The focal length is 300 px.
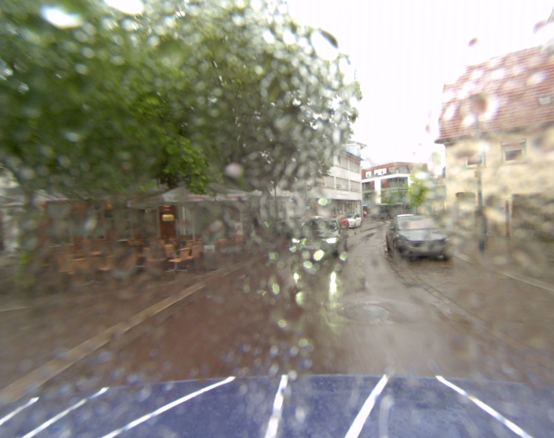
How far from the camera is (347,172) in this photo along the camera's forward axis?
3724 cm

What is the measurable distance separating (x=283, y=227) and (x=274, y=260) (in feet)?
28.3

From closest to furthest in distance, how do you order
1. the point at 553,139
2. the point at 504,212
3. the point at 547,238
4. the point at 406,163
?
the point at 547,238, the point at 504,212, the point at 553,139, the point at 406,163

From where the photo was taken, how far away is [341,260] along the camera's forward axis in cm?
1160

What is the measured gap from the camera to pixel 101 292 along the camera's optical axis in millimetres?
7389

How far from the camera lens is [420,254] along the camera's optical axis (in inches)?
362

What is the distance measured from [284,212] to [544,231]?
18224 millimetres

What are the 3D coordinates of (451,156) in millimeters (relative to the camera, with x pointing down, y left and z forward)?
(-3830, -10798, 18308)

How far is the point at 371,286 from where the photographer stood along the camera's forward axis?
24.6ft

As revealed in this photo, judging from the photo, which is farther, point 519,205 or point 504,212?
point 504,212

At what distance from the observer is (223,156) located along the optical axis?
12381 millimetres

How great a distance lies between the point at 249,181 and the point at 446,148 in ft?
40.2

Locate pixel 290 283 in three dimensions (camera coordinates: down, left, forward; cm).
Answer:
(176, -38, 810)

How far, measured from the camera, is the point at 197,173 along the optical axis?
8.74m

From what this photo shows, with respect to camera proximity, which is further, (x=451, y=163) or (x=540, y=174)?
(x=451, y=163)

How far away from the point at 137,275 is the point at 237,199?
185 inches

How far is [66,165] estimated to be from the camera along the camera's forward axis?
301 inches

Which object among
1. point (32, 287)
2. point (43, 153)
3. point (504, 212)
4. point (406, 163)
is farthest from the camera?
point (406, 163)

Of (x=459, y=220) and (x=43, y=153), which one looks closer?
(x=43, y=153)

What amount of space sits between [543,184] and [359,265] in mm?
12987

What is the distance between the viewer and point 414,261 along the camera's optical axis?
30.1 feet

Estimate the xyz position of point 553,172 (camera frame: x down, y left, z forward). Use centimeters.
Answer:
(-246, -1460, 1546)

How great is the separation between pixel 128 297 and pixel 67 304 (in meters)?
1.18
